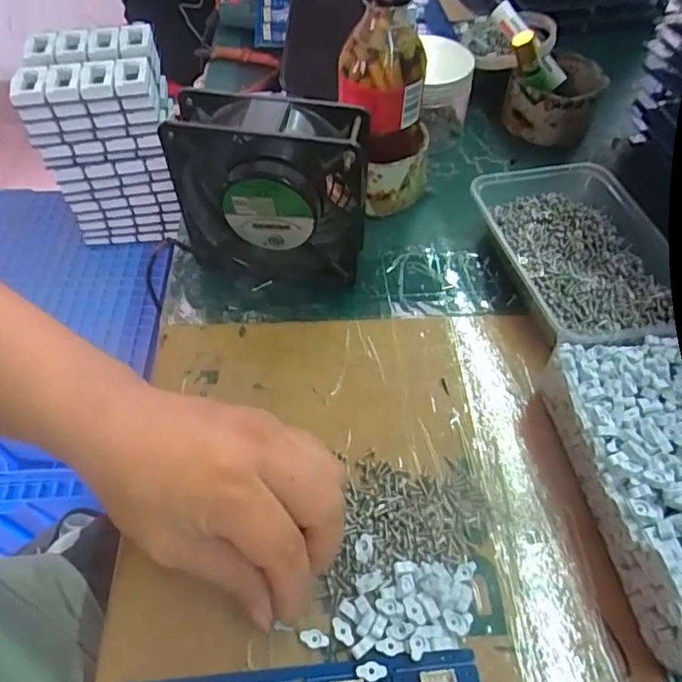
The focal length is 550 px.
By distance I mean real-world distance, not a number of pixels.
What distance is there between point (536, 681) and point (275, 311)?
26.0 cm

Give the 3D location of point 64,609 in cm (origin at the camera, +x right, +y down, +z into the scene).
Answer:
(-18.9, 18.4, 37.3)

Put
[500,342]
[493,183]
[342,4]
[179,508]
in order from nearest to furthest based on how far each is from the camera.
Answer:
[179,508], [500,342], [493,183], [342,4]

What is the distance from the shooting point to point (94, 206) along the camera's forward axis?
2.584 feet

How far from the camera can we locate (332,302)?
386 mm

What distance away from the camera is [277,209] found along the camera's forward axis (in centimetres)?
34.8

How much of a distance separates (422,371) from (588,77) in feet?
1.18

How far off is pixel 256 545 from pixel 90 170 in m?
0.68

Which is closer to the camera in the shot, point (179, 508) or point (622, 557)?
point (179, 508)

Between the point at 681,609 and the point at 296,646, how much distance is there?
0.560 ft

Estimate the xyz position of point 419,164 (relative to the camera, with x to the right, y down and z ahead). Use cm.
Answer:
(6.0, -13.6, 41.9)

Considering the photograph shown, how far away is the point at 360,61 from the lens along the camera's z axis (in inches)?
14.38

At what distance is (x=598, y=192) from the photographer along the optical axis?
419 mm

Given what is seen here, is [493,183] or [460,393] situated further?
[493,183]

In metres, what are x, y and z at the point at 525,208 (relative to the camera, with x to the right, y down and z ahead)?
(0.141, -0.101, 0.417)

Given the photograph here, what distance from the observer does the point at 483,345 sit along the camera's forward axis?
1.199ft

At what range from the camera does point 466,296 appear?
0.39m

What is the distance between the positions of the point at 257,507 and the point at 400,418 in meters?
0.13

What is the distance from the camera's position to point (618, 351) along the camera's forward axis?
31.4 centimetres

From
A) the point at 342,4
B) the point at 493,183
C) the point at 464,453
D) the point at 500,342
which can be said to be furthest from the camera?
the point at 342,4

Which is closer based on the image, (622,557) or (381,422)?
(622,557)

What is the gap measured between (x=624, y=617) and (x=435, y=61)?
414mm

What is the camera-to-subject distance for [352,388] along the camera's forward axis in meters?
0.34
